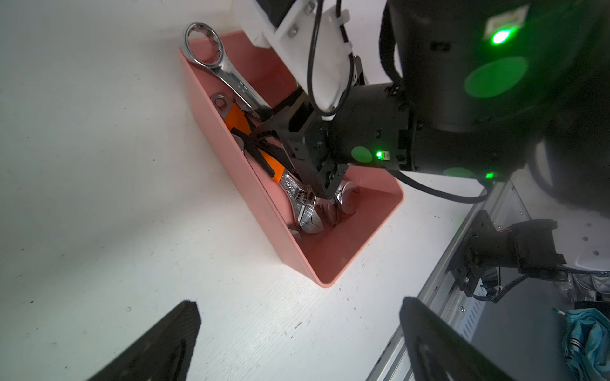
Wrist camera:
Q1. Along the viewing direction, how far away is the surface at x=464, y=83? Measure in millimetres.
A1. 82 mm

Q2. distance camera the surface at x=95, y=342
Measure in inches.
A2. 7 in

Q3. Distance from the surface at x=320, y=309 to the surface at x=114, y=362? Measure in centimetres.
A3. 24 cm

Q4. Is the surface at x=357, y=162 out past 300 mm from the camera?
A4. No

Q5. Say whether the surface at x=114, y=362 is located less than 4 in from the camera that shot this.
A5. Yes

